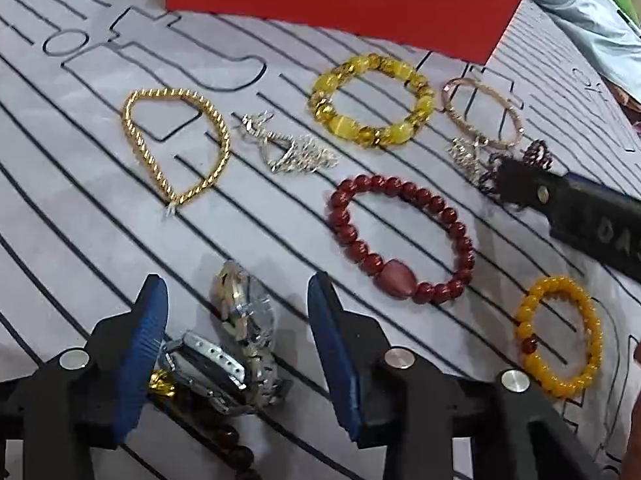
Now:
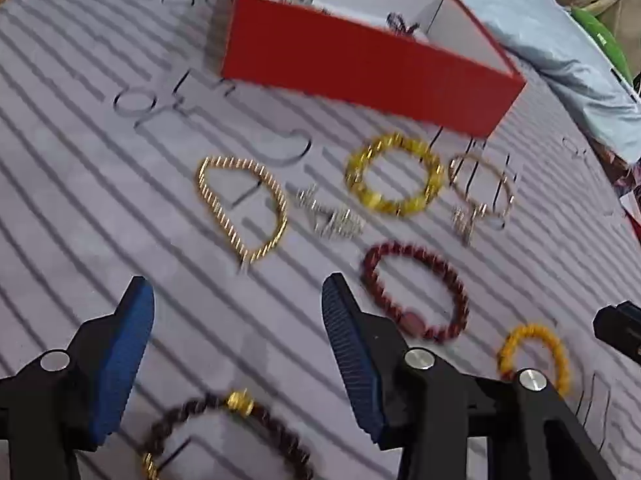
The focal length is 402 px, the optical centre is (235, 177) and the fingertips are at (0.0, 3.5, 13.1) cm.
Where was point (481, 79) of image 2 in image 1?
out of view
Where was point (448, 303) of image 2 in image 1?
[447, 251]
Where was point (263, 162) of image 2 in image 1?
[205, 91]
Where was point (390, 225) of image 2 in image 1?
[366, 156]
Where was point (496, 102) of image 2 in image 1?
[493, 19]
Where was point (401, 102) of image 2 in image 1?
[381, 25]
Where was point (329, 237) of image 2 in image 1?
[285, 171]
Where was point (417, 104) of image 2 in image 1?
[400, 27]
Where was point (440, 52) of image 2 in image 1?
out of view
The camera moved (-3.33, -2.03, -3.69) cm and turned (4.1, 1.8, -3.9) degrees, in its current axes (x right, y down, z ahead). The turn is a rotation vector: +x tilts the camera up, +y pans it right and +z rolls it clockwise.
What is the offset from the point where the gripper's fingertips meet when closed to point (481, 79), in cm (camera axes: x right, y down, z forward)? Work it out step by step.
Same point in image 1: out of view, so can't triangulate
Depth by eye ≈ 24.4 cm
Right of the camera ≈ 17.7 cm
Down from the camera ≈ -7.0 cm
From the fingertips = (right, down, depth) - fingertips = (17.7, -7.0, 24.4) - (0.0, 3.5, 13.1) = (17.7, -10.5, 11.3) cm
Between the fingers? no
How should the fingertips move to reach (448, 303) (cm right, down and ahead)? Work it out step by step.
Same point in image 1: (447, 251)
Lens distortion: too large to triangulate
Depth by eye ≈ 19.0 cm
Right of the camera ≈ 11.7 cm
Down from the camera ≈ 6.9 cm
From the fingertips = (right, down, depth) - fingertips = (11.7, 6.9, 19.0) - (0.0, 3.5, 13.1) = (11.7, 3.4, 5.9) cm
Between the fingers? no
